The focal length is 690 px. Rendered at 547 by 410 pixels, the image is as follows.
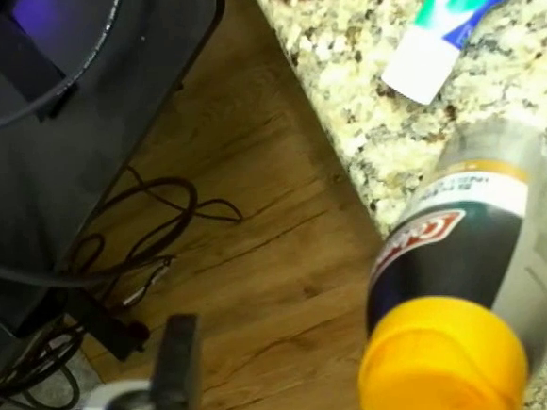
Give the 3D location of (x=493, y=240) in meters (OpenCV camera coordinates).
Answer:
(0.065, 0.011, 0.205)

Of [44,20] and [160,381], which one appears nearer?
[160,381]

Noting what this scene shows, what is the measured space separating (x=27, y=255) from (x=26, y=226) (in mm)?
26

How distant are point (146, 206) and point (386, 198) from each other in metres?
1.063

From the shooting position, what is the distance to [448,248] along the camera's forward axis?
0.203m

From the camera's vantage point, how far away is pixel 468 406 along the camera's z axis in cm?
16.6

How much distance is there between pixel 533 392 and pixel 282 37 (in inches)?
8.17

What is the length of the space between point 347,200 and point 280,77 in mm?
251

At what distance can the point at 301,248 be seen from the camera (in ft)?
4.382

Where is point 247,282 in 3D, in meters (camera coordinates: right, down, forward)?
(-0.053, 0.159, 1.402)

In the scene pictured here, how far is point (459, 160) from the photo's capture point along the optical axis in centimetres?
26.2

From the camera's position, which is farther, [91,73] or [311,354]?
[311,354]

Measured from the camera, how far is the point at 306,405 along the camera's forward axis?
1442 millimetres

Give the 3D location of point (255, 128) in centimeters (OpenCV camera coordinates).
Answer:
(-3.5, -14.0, 129.6)

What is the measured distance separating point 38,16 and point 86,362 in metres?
1.265

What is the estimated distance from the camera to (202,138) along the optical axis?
1.342m

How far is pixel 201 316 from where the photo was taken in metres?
1.468

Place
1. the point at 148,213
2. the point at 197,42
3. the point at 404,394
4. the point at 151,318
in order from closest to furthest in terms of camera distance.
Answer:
the point at 404,394, the point at 197,42, the point at 148,213, the point at 151,318

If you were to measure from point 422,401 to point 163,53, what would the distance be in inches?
14.35

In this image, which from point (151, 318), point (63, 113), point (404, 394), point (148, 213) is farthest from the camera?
point (151, 318)

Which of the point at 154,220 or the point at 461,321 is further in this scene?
the point at 154,220

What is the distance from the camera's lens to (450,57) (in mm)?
283

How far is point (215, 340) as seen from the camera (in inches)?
58.03
